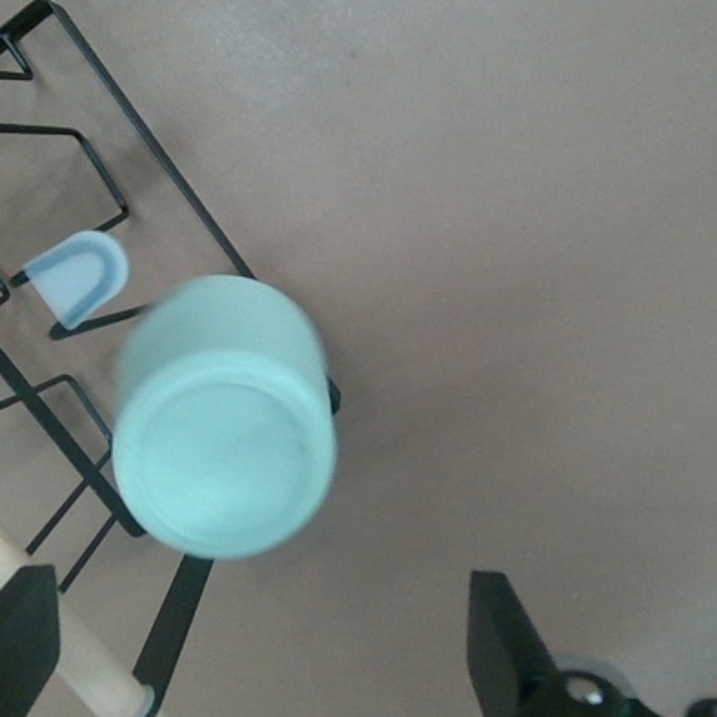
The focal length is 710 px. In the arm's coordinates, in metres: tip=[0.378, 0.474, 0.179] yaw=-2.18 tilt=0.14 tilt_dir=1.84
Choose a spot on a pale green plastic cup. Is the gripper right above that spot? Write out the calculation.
Pale green plastic cup: pixel (224, 435)
Spot straight below the gripper: (290, 500)
Offset right in the image ≈ -0.019 m
Offset up in the image ≈ 0.021 m
Image right, in the arm's axes = (cos(yaw), sin(yaw)) = (cos(-2.18), sin(-2.18)) = (-0.572, -0.820)
Image up, in the arm's axes = (-sin(yaw), cos(yaw)) = (0.820, -0.572)
Move = offset right × image right + offset up × image up = -0.019 × (-0.572, -0.820) + 0.021 × (0.820, -0.572) = (0.028, 0.004) m
Goal = tip + move = (0.378, 0.474) + (0.028, 0.004) = (0.406, 0.478) m
Distance to move = √(0.028² + 0.004²) = 0.028 m
Lined up (within 0.02 m)? 0.028 ≥ 0.02, so no
